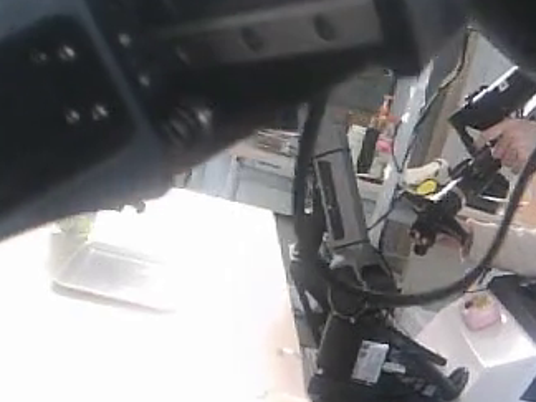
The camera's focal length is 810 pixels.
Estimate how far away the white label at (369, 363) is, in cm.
99.8
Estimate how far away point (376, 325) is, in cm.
92.5
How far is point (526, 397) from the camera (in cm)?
98.2
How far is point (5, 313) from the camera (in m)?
0.936
